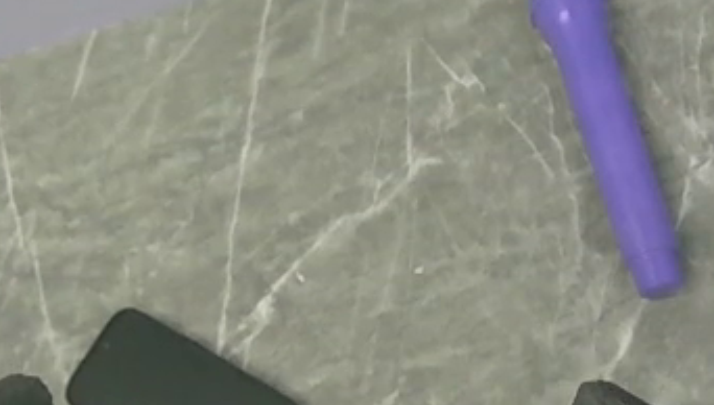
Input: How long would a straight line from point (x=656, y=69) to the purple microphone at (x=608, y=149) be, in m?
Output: approx. 0.09 m
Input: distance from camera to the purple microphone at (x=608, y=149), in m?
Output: approx. 0.54 m
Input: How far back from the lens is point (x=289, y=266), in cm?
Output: approx. 59 cm
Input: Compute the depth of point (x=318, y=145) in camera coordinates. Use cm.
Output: approx. 63 cm
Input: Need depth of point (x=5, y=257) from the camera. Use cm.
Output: approx. 64 cm
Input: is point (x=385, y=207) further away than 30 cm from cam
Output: yes
